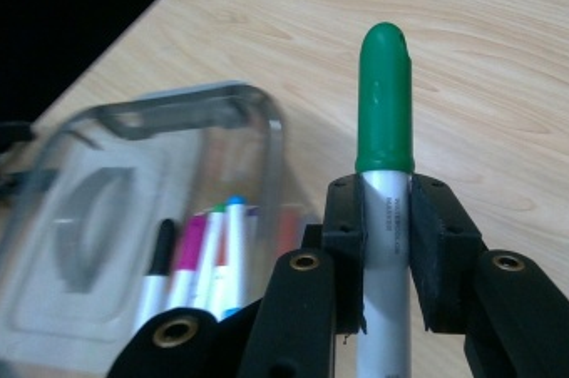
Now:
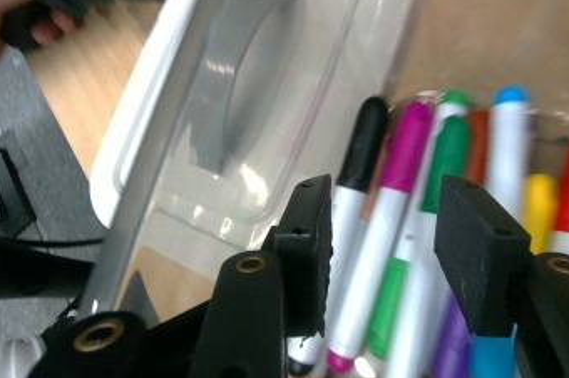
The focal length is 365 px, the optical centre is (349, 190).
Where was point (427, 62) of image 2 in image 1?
[211, 190]
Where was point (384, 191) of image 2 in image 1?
[179, 272]
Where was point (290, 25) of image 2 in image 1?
[128, 187]
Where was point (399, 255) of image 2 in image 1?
hidden
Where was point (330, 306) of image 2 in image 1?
hidden
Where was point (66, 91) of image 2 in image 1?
out of view
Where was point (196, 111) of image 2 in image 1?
[60, 255]
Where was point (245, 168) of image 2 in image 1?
[103, 285]
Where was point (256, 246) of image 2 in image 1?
[113, 336]
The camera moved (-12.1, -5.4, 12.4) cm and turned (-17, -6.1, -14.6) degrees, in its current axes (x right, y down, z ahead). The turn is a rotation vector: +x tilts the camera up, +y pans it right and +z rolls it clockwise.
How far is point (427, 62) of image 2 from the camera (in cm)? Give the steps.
Match in image 1: (211, 190)
Lens distortion: small
Without the rotation = (211, 190) rotated by (17, 6.1, 14.6) degrees = (266, 50)
Disparity in x = 266 - 427 = -161 px
Pixels from centre = 266 - 349 = -83 px
Depth = (focal length · move right - pixels from centre · move ahead) / disparity = (365 · (-12.1) - (-83) · 12.4) / (-161) = (-4416.5 - (-1029.2)) / (-161) = -3387.3 / (-161) = 21.0 cm
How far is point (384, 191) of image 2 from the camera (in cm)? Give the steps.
Match in image 1: (179, 272)
Lens distortion: small
Without the rotation = (179, 272) rotated by (17, 6.1, 14.6) degrees = (224, 124)
Disparity in x = 224 - 384 = -160 px
Pixels from centre = 224 - 349 = -125 px
Depth = (focal length · move right - pixels from centre · move ahead) / disparity = (365 · (-12.1) - (-125) · 12.4) / (-160) = (-4416.5 - (-1550)) / (-160) = -2866.5 / (-160) = 17.9 cm
